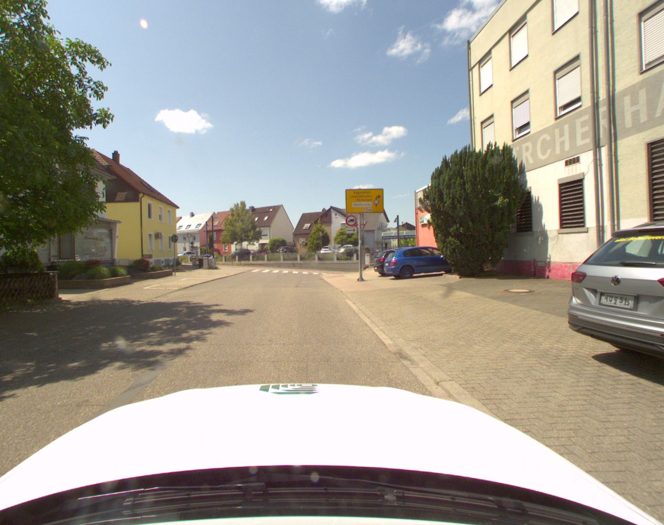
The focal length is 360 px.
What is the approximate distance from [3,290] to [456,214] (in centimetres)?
1551

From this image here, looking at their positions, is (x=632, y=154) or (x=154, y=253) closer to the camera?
(x=632, y=154)

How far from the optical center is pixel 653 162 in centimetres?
1021

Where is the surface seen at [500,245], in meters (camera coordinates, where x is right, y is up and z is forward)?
(6.45, 0.67, 15.04)

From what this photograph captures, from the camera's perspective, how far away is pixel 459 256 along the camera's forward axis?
50.0 ft

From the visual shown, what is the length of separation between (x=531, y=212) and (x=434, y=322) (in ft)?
32.3

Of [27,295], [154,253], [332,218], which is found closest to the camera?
[27,295]

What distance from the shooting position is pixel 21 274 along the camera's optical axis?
1117cm

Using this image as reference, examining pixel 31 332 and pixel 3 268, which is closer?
pixel 31 332

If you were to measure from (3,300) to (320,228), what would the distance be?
56266 mm

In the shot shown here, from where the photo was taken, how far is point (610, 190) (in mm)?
11293

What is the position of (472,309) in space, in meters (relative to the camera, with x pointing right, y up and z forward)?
(3.05, -1.03, 8.54)

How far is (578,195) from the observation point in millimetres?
12626

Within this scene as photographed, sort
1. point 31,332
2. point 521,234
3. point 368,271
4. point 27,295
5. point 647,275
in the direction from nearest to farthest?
point 647,275
point 31,332
point 27,295
point 521,234
point 368,271

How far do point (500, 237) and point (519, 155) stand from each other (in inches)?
137

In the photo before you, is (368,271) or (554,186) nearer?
(554,186)

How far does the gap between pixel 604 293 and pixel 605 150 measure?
9.23 metres

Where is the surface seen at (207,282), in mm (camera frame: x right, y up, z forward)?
(-7219, -1153, 19696)

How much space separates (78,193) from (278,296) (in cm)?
686

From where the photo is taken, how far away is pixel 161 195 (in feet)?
131

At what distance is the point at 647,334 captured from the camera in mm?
3969

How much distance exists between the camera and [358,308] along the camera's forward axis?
9500 millimetres

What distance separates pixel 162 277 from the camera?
22272 millimetres
